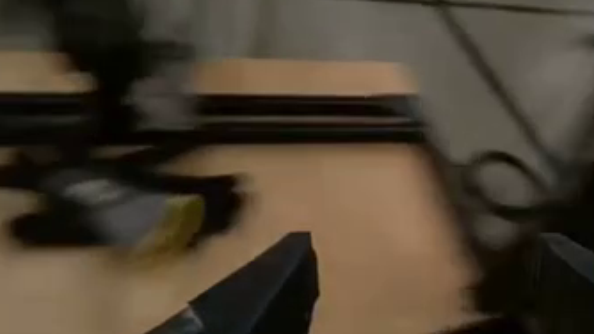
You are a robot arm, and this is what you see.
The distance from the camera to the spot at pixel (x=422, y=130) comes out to 73.1cm.
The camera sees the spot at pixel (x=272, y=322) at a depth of 8.2cm.
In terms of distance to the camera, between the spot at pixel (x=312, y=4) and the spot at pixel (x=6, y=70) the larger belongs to the spot at pixel (x=312, y=4).
